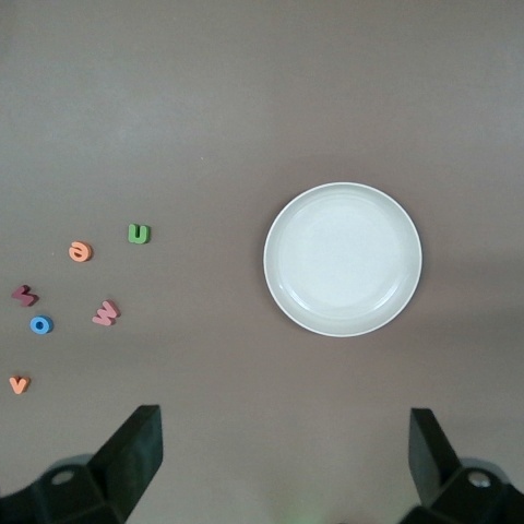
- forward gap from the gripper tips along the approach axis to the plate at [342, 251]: 388mm
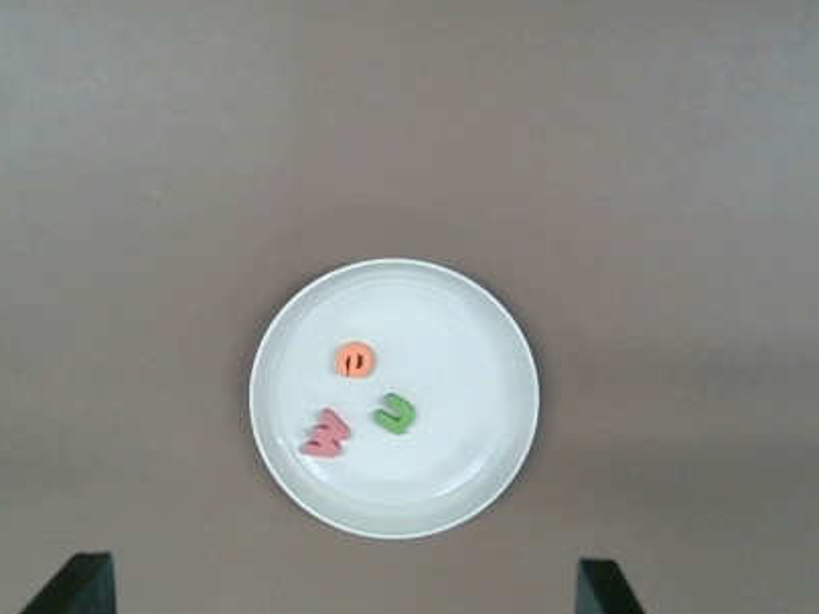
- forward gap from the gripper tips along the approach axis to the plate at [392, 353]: 387mm
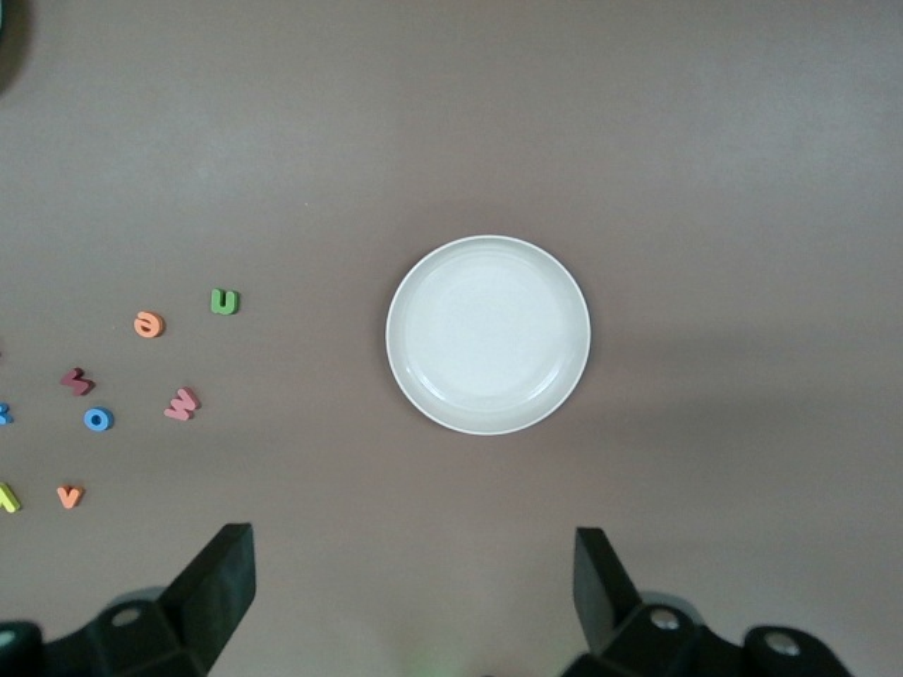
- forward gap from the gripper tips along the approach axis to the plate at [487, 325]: 388mm
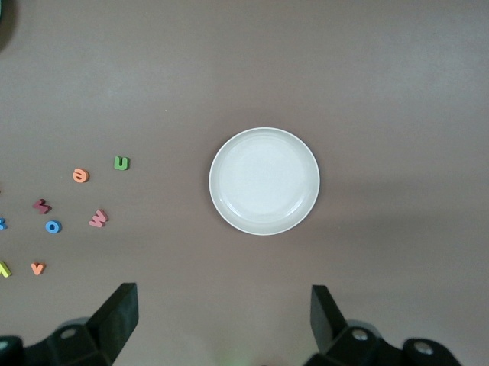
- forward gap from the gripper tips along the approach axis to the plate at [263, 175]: 388mm
